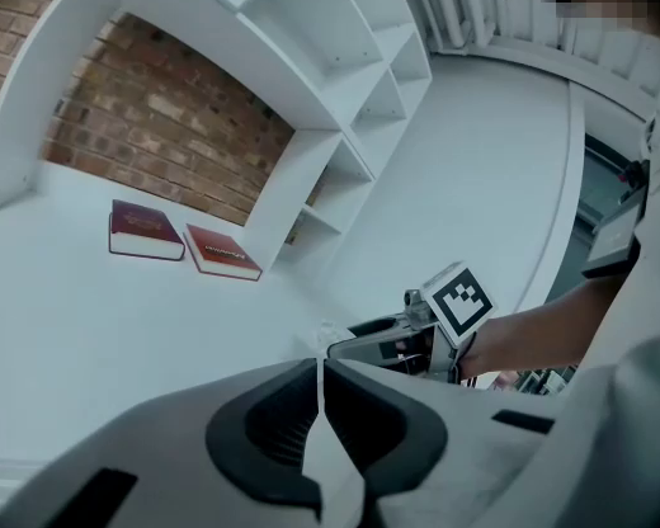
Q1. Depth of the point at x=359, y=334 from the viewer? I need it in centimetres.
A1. 26.9 cm

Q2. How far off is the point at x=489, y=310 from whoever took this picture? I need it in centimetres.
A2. 16.4 cm

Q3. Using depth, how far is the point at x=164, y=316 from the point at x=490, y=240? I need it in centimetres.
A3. 115.9 cm

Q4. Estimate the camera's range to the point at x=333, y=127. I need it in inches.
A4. 20.2 in

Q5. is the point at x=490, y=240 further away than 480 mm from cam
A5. yes

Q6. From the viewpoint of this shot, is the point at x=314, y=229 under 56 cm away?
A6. no

